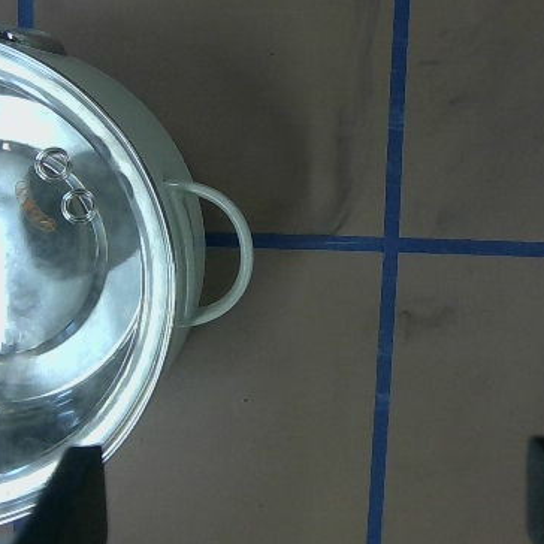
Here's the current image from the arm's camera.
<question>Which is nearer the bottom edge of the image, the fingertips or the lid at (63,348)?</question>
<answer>the fingertips</answer>
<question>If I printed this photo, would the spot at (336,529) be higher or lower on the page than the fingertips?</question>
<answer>lower</answer>
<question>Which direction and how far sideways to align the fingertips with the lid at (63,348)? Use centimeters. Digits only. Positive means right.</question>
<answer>-12.0</answer>
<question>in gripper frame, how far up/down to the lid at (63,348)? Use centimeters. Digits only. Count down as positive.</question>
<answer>4.4</answer>
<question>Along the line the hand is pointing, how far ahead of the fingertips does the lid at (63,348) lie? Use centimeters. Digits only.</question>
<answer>21.6</answer>
